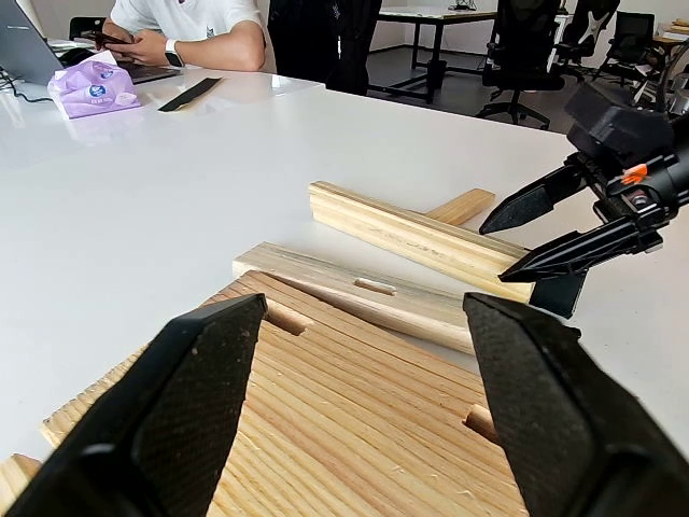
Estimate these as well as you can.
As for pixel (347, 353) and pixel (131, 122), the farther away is pixel (131, 122).
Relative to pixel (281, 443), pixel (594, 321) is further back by 9.2cm.
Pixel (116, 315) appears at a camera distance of 23.0cm.
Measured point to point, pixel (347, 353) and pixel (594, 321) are 18.6cm apart.
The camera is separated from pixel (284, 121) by 55.4cm.
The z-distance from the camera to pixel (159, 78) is 76.7cm.
